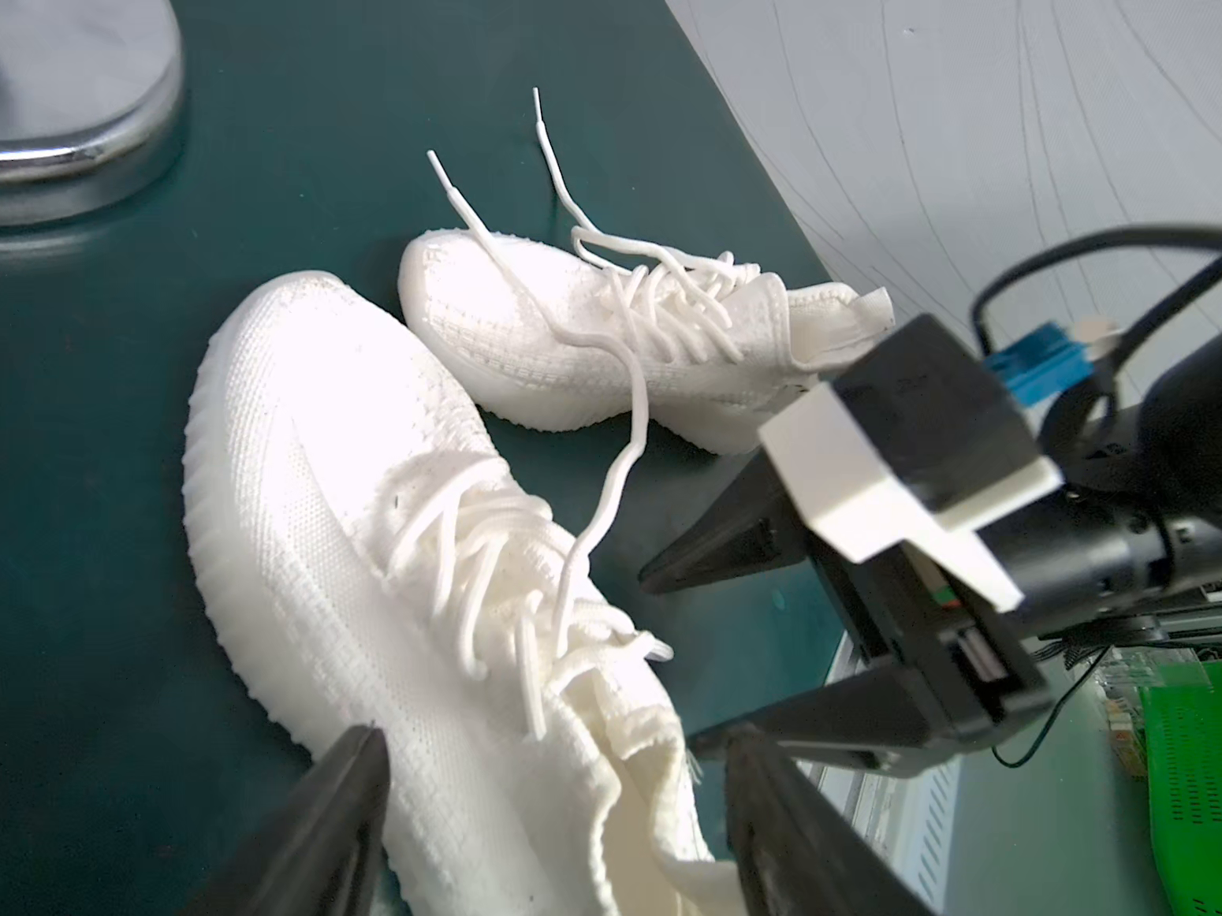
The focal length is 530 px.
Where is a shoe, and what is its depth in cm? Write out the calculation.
Pixel: (393, 582)
Edges: (249, 690), (592, 586)
Apparent size = sqrt((592 - 249)^2 + (690 - 586)^2) = 358 px
True size ≈ 9.6 cm
Distance = focal length * true size / apparent size = 530 * 9.6 / 358 = 14.2 cm
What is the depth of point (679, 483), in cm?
30.1
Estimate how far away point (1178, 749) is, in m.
0.565
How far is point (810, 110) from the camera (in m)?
0.608
